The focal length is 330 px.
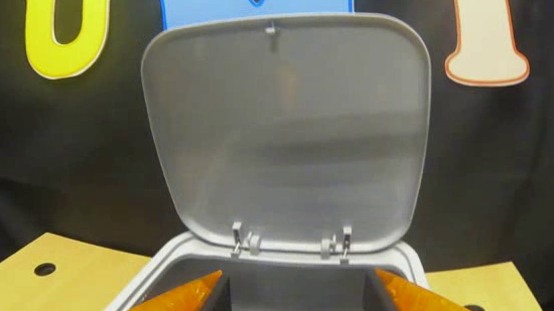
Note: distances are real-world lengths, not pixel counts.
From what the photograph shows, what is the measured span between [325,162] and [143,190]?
0.422 metres

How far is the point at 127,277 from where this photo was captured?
0.518 m

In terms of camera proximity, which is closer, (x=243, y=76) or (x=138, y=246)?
(x=243, y=76)

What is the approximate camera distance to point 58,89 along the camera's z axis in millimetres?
485

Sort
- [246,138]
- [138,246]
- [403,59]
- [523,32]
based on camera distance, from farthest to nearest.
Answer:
[138,246]
[523,32]
[246,138]
[403,59]

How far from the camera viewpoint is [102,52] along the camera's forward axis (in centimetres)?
45.6

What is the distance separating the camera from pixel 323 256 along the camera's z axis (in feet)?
0.757

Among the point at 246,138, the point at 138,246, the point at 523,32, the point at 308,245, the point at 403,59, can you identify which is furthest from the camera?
the point at 138,246

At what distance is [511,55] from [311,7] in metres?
0.322

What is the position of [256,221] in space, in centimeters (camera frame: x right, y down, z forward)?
(-1.6, 5.8, 24.3)

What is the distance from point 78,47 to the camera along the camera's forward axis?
45.7 centimetres

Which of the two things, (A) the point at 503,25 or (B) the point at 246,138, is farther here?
(A) the point at 503,25

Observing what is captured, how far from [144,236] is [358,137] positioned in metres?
0.516

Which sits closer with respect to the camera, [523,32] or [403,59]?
[403,59]

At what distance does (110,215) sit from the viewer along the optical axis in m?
0.564

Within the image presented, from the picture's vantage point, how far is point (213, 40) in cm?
18.0

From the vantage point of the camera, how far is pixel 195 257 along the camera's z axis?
24.4 cm

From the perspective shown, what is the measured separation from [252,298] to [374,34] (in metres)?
0.255

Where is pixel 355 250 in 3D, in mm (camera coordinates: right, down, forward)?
(58, 82, 231)

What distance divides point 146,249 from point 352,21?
1.951 feet

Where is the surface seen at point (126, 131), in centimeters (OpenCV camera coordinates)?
(-25.2, -4.3, 49.7)

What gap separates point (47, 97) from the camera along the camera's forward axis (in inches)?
19.36

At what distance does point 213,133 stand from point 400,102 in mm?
123
